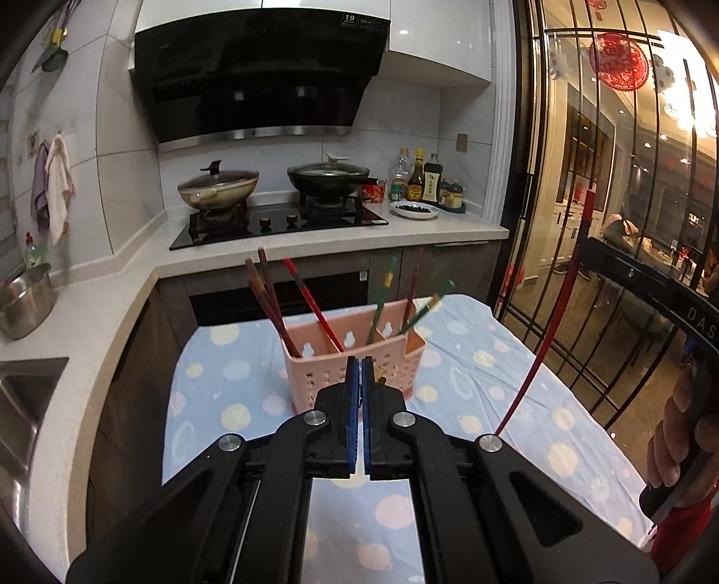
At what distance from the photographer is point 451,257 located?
102.0 cm

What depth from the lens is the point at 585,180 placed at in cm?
242.6

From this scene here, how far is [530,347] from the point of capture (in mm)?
1077

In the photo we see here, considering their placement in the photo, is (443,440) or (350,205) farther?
(350,205)

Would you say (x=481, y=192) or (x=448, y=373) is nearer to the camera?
(x=448, y=373)

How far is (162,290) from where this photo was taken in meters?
0.676

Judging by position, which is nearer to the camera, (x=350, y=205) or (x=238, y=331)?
(x=238, y=331)

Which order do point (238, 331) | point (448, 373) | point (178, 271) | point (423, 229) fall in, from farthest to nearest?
1. point (423, 229)
2. point (178, 271)
3. point (238, 331)
4. point (448, 373)

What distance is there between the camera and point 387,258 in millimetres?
921

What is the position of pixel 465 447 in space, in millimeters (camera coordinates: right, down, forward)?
(32, 47, 69)

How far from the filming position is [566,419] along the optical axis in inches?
13.47

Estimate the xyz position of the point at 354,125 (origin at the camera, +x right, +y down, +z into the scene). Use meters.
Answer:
(-0.028, -0.807, 1.173)

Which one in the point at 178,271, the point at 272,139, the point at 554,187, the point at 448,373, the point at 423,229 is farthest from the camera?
the point at 554,187

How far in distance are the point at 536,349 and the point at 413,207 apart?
32.72 inches

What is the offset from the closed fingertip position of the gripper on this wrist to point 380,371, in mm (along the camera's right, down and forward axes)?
(25, 63, 198)

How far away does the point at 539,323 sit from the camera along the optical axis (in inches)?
41.17

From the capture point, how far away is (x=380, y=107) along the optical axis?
1162 millimetres

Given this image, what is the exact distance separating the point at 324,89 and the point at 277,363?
3.437 ft

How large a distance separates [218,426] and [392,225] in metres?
0.831

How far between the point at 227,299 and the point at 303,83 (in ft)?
2.857

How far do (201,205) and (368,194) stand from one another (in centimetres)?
74.1

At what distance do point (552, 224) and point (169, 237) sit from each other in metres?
2.911

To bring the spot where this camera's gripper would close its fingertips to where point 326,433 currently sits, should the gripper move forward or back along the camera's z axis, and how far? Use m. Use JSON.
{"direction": "back", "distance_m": 0.053}

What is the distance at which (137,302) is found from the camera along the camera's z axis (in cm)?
49.6

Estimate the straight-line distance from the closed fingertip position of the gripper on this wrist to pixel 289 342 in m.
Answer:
0.190

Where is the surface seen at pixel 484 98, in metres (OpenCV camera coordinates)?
(0.572, -0.887, 0.947)

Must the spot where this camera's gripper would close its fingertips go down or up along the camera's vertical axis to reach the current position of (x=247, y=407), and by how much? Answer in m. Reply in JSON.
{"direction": "down", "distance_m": 0.138}
